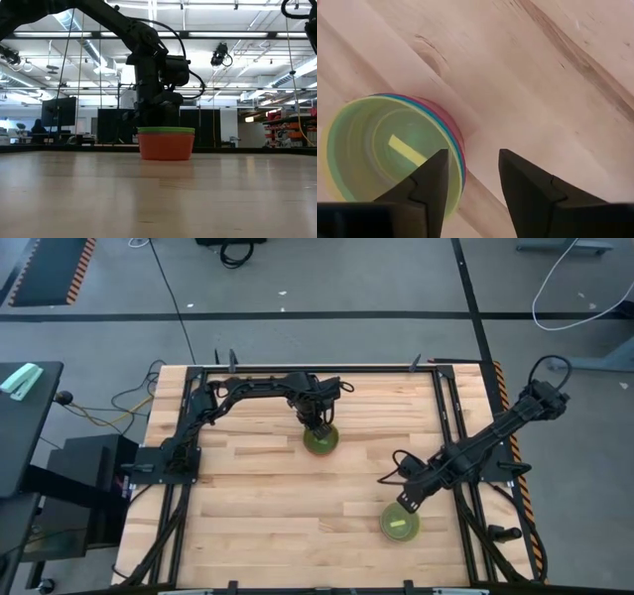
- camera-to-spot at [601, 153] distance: 19 centimetres
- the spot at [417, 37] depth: 18 centimetres
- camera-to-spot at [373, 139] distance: 20 centimetres
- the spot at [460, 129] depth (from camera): 20 centimetres
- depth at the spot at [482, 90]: 19 centimetres
